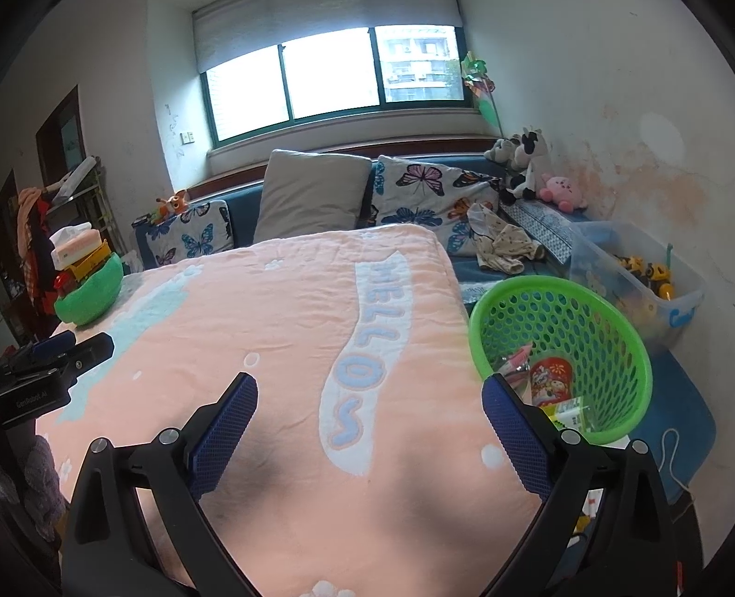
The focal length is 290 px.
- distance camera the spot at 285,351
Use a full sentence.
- The scene depth at the spot at 285,351 is 14.0 inches.
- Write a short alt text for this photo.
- Robot grippers over a pink quilt beside a green basket, with cushions and a window behind.
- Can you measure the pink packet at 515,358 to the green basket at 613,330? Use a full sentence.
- The estimated distance from the green basket at 613,330 to the pink packet at 515,358 is 6.7 inches.
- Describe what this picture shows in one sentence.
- Two dark gripper jaws reach over a pink quilted cover in a room with a window, cushions, stuffed toys and a green basket holding a few colourful packets.
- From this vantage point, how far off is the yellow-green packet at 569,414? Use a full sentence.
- The distance between the camera and the yellow-green packet at 569,414 comes out to 10.2 inches.
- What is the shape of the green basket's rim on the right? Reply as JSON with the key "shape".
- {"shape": "round"}
